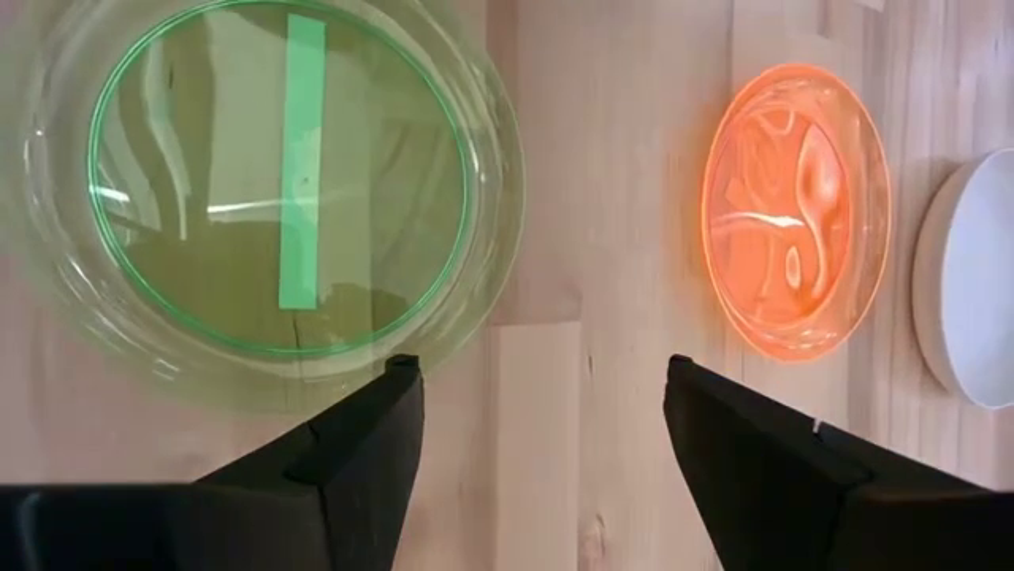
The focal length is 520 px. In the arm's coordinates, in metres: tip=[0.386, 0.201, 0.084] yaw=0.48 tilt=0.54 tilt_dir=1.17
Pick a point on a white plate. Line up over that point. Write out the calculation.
White plate: pixel (962, 275)
Spot straight below the gripper: (423, 329)
Offset right in the picture ~ 0.414 m
Offset up in the picture ~ 0.024 m
Picture right, in the arm's axes = (cos(yaw), sin(yaw)) = (cos(0.48), sin(0.48)) = (0.887, 0.462)
Picture up, in the arm's axes = (-sin(yaw), cos(yaw)) = (-0.462, 0.887)
Move = offset right * picture right + offset up * picture up = 0.414 * (0.887, 0.462) + 0.024 * (-0.462, 0.887) = (0.356, 0.213) m
Target = tip + move = (0.386, 0.201) + (0.356, 0.213) = (0.742, 0.414) m
Distance to move = sqrt(0.356**2 + 0.213**2) = 0.415 m
Lined up before the move (within 0.02 m)? 0.415 >= 0.02, so no
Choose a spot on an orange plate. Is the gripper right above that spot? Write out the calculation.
Orange plate: pixel (797, 184)
Spot straight below the gripper: (423, 329)
Offset right in the picture ~ 0.221 m
Offset up in the picture ~ 0.074 m
Picture right, in the arm's axes = (cos(yaw), sin(yaw)) = (cos(0.48), sin(0.48)) = (0.887, 0.462)
Picture up, in the arm's axes = (-sin(yaw), cos(yaw)) = (-0.462, 0.887)
Move = offset right * picture right + offset up * picture up = 0.221 * (0.887, 0.462) + 0.074 * (-0.462, 0.887) = (0.162, 0.168) m
Target = tip + move = (0.386, 0.201) + (0.162, 0.168) = (0.548, 0.369) m
Distance to move = sqrt(0.162**2 + 0.168**2) = 0.233 m
Lined up (within 0.02 m)? 0.233 >= 0.02, so no
